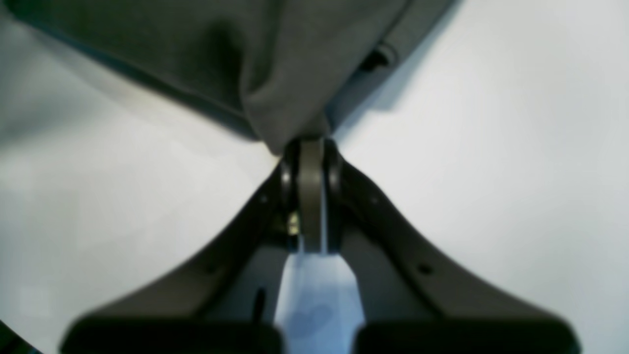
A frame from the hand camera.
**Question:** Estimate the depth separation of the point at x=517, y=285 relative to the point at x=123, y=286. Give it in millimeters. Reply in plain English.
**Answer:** Subtracting the depth of the point at x=123, y=286 from that of the point at x=517, y=285 gives 34 mm.

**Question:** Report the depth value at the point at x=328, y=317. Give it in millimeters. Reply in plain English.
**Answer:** The point at x=328, y=317 has a depth from the camera of 139 mm.

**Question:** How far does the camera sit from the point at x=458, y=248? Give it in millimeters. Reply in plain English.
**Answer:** In camera coordinates, the point at x=458, y=248 has a depth of 142 mm.

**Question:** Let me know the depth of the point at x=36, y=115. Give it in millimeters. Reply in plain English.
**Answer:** The distance from the camera to the point at x=36, y=115 is 102 mm.

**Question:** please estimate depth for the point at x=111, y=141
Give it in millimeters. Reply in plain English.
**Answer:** The distance from the camera to the point at x=111, y=141 is 107 mm.

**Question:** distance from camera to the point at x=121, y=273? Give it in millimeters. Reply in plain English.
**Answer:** The point at x=121, y=273 is at a depth of 118 mm.

